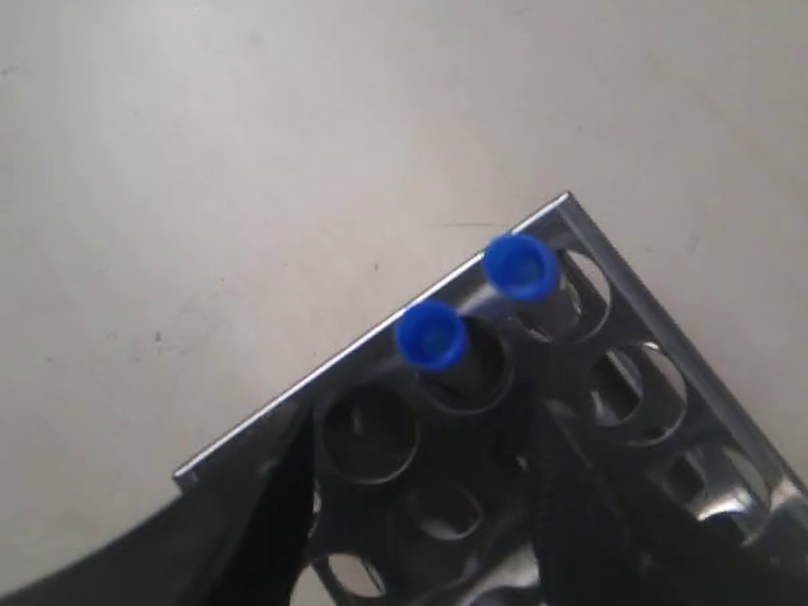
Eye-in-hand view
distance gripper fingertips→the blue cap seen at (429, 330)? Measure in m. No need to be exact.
0.02 m
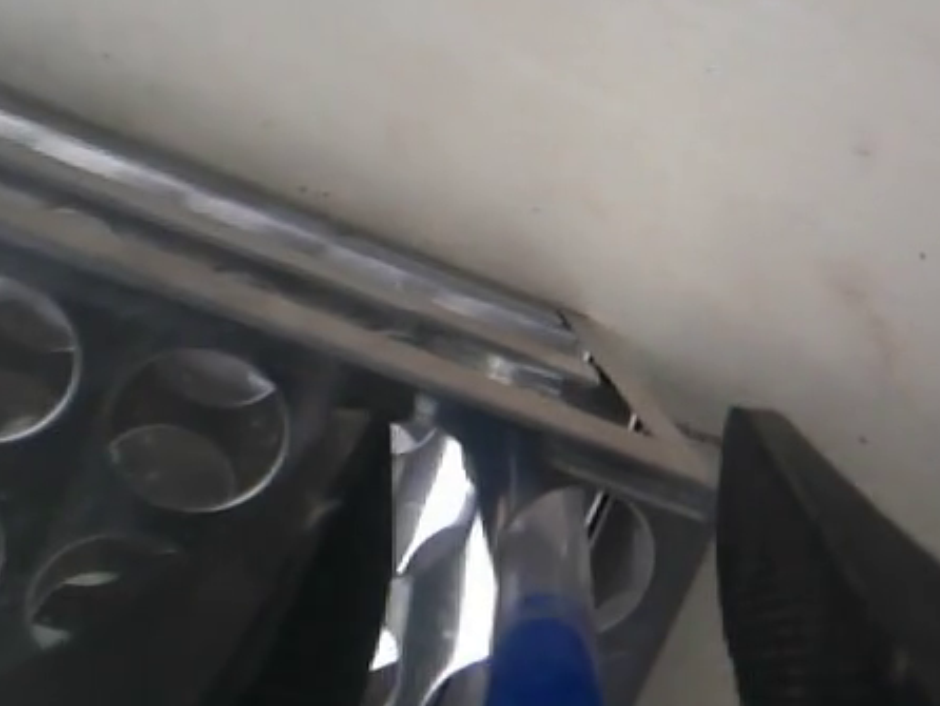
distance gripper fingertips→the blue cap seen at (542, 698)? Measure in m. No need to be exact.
0.02 m
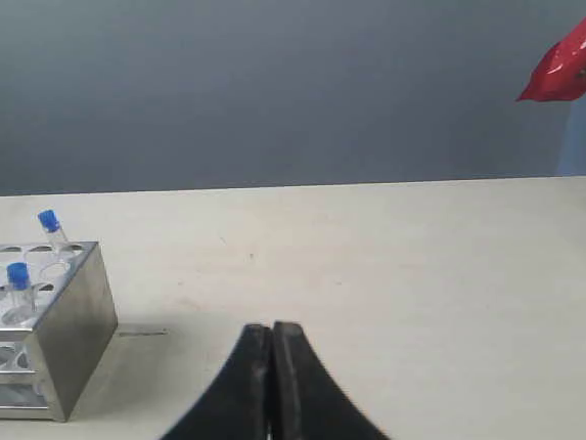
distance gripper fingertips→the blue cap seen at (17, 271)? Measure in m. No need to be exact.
0.28 m
